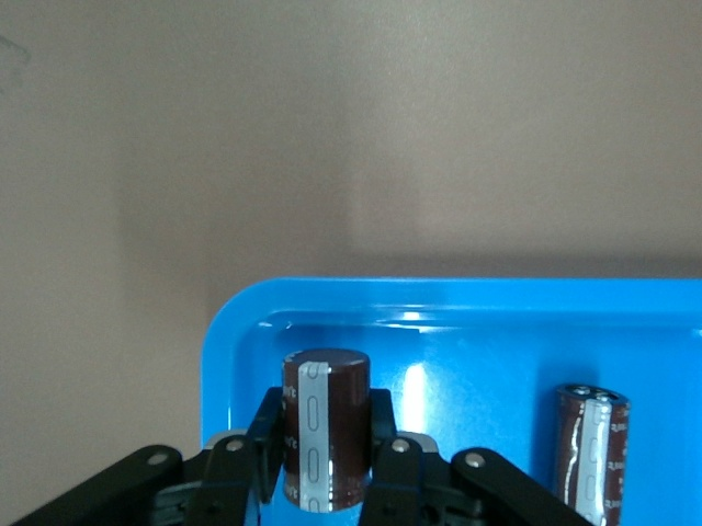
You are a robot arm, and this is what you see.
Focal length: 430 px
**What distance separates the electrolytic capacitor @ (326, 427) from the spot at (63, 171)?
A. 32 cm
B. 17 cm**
B

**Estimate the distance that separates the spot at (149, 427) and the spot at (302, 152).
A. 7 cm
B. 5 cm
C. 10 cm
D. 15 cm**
D

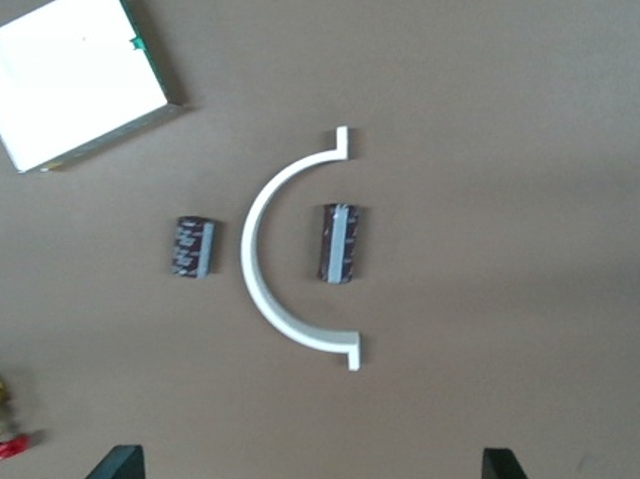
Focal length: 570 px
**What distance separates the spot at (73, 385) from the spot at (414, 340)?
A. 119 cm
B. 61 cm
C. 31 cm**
C

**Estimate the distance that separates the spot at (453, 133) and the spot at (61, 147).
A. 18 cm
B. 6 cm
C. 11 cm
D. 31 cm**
D

